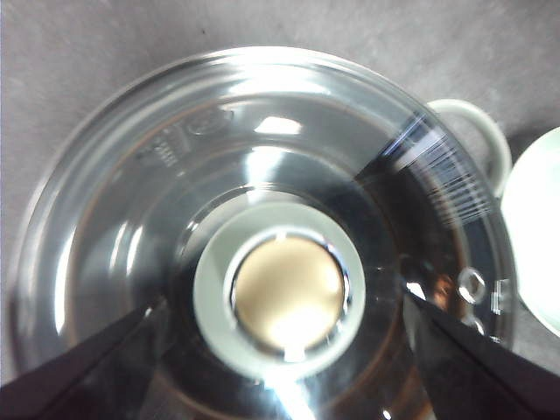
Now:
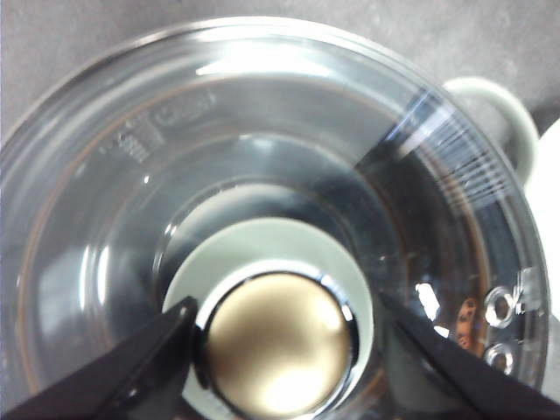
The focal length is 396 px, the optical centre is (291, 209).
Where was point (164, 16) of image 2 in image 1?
[188, 46]
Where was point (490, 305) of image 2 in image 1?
[463, 284]
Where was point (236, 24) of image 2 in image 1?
[257, 52]
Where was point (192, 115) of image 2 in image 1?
[216, 126]
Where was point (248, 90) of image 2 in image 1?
[265, 106]
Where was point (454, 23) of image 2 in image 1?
[443, 56]
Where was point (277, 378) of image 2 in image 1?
[289, 317]
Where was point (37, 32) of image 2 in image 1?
[76, 57]
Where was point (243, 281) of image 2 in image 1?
[264, 242]
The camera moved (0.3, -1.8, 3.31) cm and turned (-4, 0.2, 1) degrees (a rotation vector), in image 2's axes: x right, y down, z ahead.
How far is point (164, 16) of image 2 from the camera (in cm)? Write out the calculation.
Match in image 1: (188, 46)
Lens distortion: small
Without the rotation = (188, 46) rotated by (4, -0.2, -1) degrees = (180, 14)
Shift in x = 180 - 164 = 16 px
Pixels from centre = 180 - 291 = -111 px
Depth = (focal length * move right - pixels from centre * move ahead) / shift = (396 * 0.3 - (-111) * 3.31) / 16 = (118.8 - (-367.41)) / 16 = 486.21 / 16 = 30.4 cm
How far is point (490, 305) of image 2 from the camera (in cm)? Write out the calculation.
Match in image 1: (463, 284)
Lens distortion: small
Without the rotation = (463, 284) rotated by (4, -0.2, -1) degrees = (461, 253)
Shift in y = 253 - 305 = -52 px
Pixels from centre = 253 - 209 = 44 px
Depth = (focal length * move down - pixels from centre * move ahead) / shift = (396 * (-1.8) - 44 * 3.31) / (-52) = (-712.8 - 145.64) / (-52) = -858.44 / (-52) = 16.5 cm
